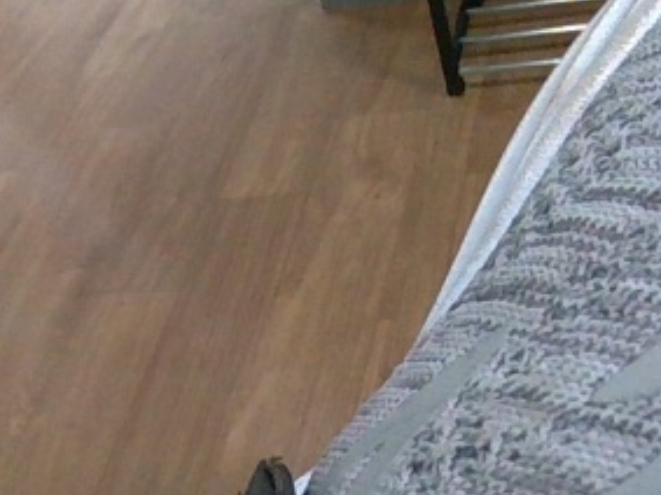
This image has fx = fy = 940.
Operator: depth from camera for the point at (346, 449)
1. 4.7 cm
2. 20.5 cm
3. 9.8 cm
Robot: 3
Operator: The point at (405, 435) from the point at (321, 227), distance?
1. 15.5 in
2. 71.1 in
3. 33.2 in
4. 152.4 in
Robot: 3
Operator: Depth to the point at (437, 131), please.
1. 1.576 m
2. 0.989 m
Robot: 2
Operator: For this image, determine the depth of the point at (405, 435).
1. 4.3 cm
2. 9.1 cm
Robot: 2
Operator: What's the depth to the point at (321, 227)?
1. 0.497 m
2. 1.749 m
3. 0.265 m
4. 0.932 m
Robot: 4
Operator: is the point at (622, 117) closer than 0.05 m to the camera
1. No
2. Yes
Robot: 1
